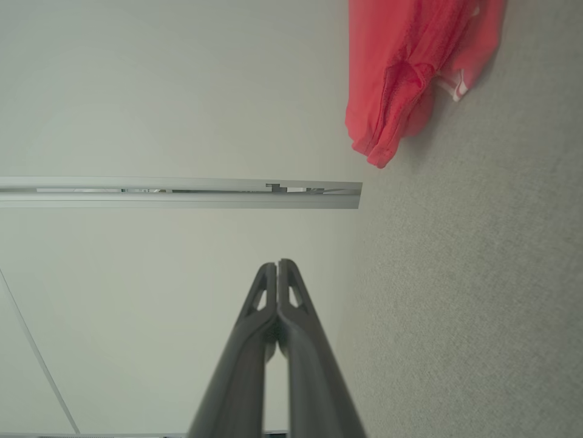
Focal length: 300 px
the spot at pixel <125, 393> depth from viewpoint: 90.6 centimetres
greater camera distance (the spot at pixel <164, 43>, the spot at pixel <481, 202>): the spot at pixel <164, 43>
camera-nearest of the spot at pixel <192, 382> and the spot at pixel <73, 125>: the spot at pixel <73, 125>
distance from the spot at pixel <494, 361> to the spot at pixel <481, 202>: 9.6 centimetres
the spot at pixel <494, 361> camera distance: 17.1 centimetres
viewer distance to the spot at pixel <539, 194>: 15.8 centimetres
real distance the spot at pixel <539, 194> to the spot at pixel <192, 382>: 102.3 centimetres
